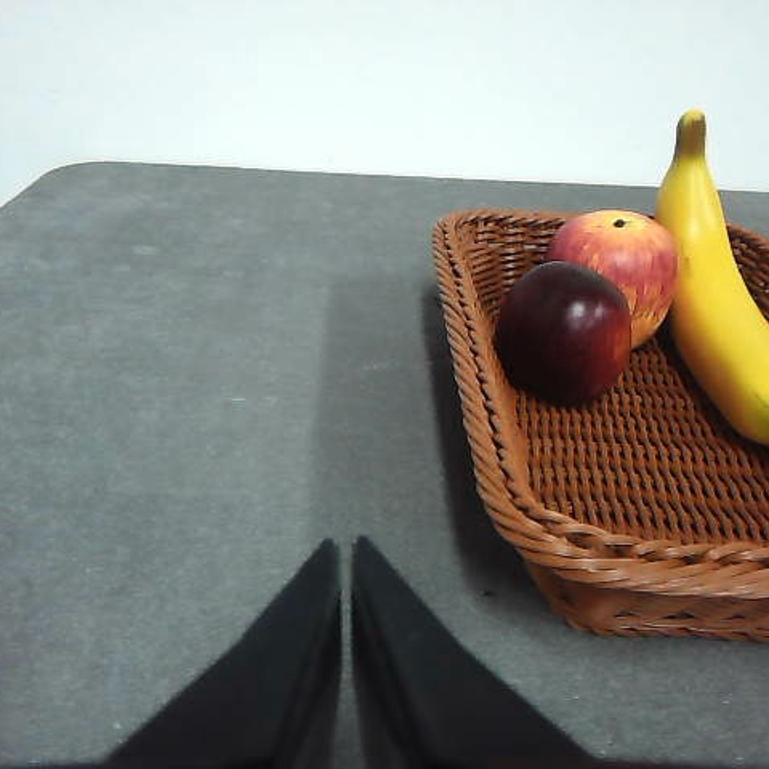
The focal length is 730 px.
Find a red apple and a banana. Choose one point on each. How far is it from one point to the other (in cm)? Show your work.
Red apple: at (619, 258), depth: about 36.3 cm
Banana: at (729, 306), depth: about 36.3 cm
Gap across the image: about 6.0 cm
Depth gap = 36.3 - 36.3 = 0.0 cm
Straight-line distance = sqrt(gap across the image^2 + depth gap^2) = sqrt(6.0^2 + 0.0^2) = 6.0 cm
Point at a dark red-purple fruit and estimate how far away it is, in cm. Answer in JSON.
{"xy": [563, 329], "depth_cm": 32.8}
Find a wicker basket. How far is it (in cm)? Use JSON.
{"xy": [495, 465], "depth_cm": 23.3}
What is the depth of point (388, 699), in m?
0.08
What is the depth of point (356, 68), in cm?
64.2
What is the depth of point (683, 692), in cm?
23.6
